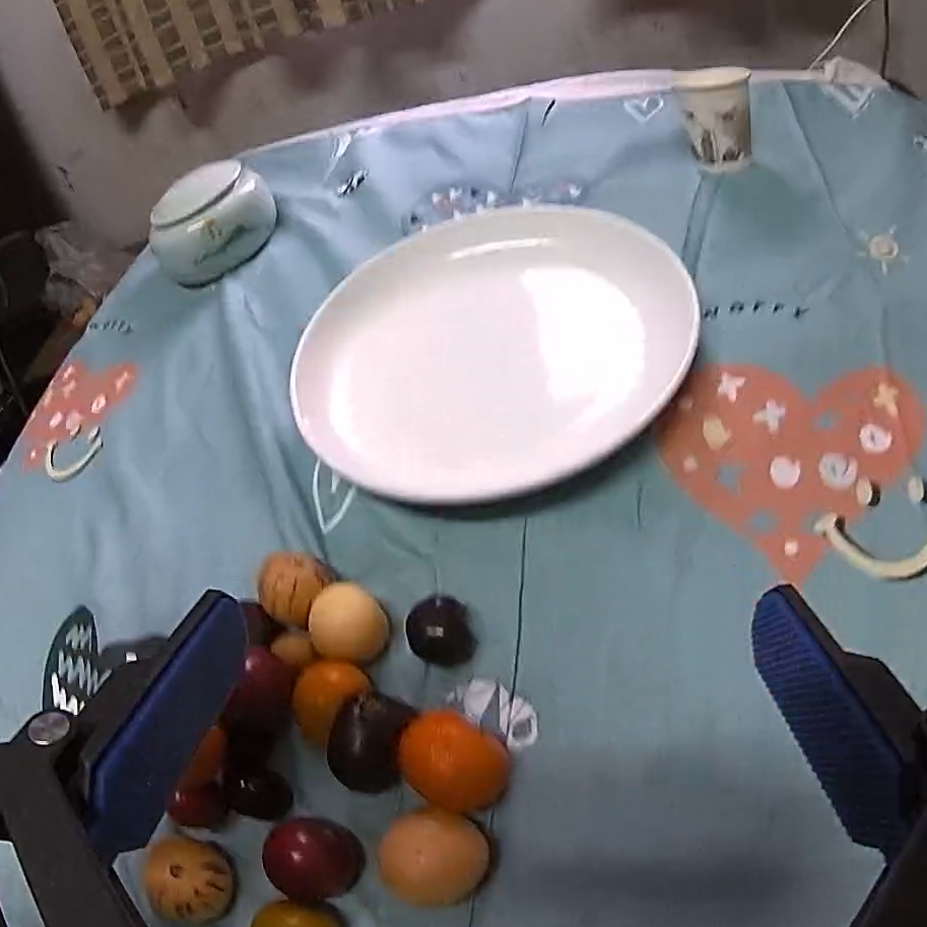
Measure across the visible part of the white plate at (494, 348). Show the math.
Actual span ≈ 25.1 cm
Edge pixels: (296, 420), (695, 287)
Span in the image = √((695 − 296)² + (420 − 287)²) = 421 px
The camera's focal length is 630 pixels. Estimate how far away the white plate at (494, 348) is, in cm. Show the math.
Depth = focal length × actual span / span in the image = 630 × 25.1 / 421 = 37.6 cm
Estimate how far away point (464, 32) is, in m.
1.021
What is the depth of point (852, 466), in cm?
28.6
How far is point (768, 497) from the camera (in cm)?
29.0
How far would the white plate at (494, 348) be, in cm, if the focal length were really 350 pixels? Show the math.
Depth = focal length × actual span / span in the image = 350 × 25.1 / 421 = 20.9 cm
